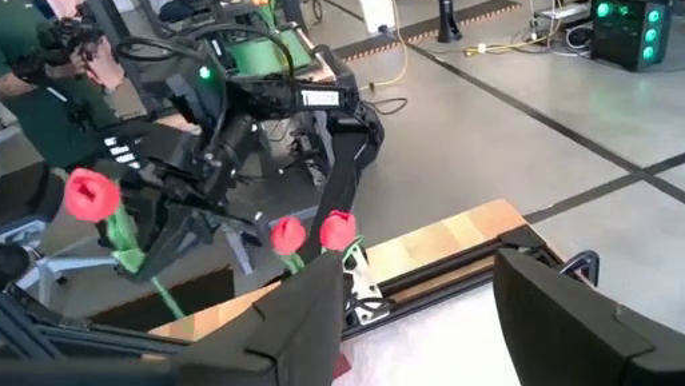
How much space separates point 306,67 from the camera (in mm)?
1940

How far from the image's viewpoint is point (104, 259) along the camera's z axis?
2.444m

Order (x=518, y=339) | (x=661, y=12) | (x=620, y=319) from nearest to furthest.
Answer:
(x=620, y=319) < (x=518, y=339) < (x=661, y=12)

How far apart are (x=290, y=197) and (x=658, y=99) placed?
2.281m

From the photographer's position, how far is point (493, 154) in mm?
2502

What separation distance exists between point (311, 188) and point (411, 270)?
5.027 feet

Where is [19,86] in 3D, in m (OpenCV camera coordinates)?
(-1.169, -0.388, 1.654)

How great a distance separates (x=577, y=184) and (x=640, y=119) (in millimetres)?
738

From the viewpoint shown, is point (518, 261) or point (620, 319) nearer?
point (620, 319)

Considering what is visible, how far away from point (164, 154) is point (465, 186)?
2.093 m

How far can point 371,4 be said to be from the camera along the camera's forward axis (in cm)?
463.2

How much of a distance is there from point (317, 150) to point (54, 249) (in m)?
1.709

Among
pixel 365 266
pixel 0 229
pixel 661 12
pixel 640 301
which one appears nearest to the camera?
pixel 365 266

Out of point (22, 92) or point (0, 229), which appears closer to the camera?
point (22, 92)

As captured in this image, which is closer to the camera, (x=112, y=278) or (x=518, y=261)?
(x=518, y=261)

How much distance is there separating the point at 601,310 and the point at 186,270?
2.432 meters

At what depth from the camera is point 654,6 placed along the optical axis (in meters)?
2.647

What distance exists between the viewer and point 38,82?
167.5 centimetres

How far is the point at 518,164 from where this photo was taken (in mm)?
2346

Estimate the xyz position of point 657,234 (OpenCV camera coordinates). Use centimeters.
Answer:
(130.6, 17.1, 169.2)

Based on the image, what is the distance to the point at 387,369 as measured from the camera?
25.12 inches

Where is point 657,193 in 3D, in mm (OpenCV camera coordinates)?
(1449, 0, 1878)

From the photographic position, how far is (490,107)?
117.88 inches
